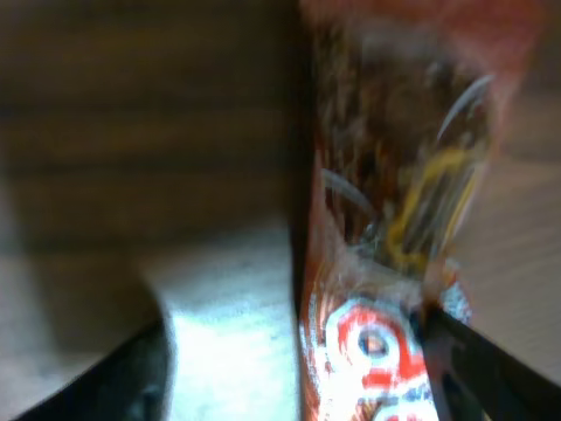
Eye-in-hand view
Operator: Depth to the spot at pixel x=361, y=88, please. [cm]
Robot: 8.6 centimetres
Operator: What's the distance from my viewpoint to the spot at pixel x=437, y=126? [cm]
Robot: 9.0 centimetres
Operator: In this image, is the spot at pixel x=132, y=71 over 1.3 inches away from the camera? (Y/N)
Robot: Y
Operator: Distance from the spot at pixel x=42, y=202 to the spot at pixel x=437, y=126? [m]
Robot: 0.091 metres
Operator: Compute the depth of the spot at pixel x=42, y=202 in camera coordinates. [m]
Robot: 0.083 metres
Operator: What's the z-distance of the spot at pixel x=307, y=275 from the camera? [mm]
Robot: 97 millimetres
